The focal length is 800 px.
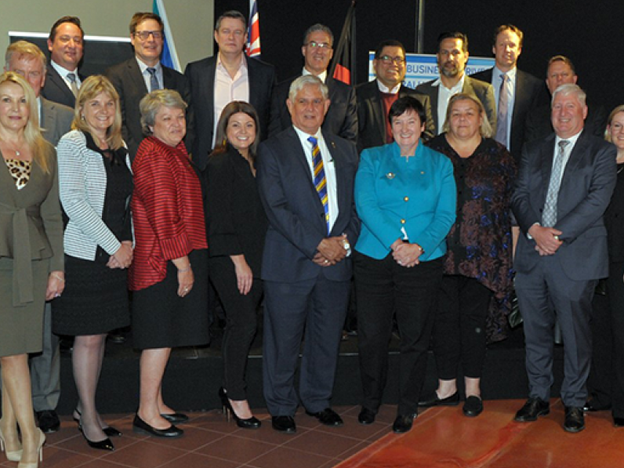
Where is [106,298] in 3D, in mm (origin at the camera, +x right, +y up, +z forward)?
(-991, -310, 3850)

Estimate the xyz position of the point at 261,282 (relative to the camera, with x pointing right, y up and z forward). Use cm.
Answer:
(-27, -26, 427)

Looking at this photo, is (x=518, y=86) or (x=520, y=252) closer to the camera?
(x=520, y=252)

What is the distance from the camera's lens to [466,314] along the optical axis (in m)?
4.51

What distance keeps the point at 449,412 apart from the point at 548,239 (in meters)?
1.16

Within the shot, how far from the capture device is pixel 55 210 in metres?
3.70

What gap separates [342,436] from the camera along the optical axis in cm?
419

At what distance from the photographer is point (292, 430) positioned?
4.20 metres

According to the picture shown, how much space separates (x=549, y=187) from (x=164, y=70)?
238cm

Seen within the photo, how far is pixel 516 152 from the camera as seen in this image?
523 centimetres

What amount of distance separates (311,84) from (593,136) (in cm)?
157

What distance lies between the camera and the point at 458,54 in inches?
205

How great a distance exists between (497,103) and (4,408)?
353 cm

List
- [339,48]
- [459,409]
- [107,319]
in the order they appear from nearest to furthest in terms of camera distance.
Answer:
1. [107,319]
2. [459,409]
3. [339,48]

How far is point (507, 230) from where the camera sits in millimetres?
4445

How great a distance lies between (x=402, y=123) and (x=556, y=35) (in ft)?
10.1

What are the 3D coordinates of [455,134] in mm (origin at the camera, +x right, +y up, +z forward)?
(791, 551, 4403)

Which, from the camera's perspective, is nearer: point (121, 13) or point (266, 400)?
point (266, 400)

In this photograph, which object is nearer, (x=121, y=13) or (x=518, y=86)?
(x=518, y=86)

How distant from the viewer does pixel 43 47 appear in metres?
5.86

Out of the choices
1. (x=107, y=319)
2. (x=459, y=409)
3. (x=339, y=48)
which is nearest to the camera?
(x=107, y=319)

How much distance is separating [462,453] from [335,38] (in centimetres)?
507

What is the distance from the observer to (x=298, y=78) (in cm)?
422
